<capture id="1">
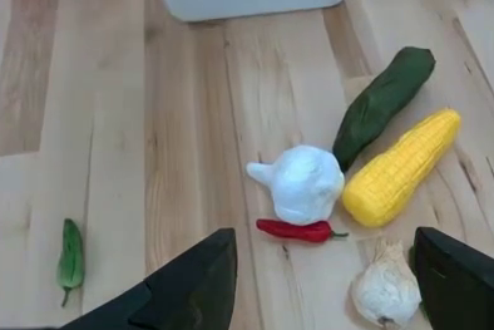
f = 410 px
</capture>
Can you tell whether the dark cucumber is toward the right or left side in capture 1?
Right
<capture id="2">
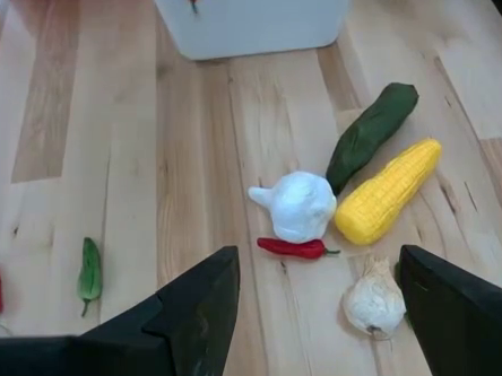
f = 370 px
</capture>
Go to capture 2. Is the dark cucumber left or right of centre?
Right
